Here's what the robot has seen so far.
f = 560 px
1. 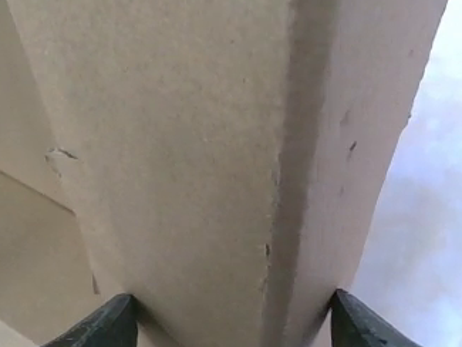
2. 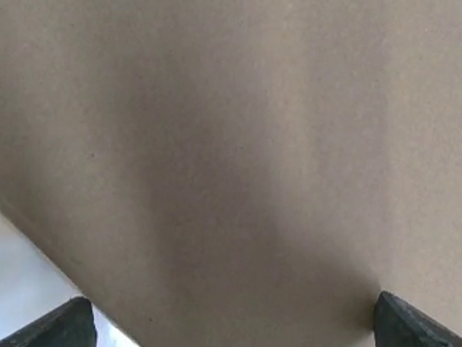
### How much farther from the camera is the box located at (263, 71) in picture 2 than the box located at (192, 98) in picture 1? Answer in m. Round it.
0.06

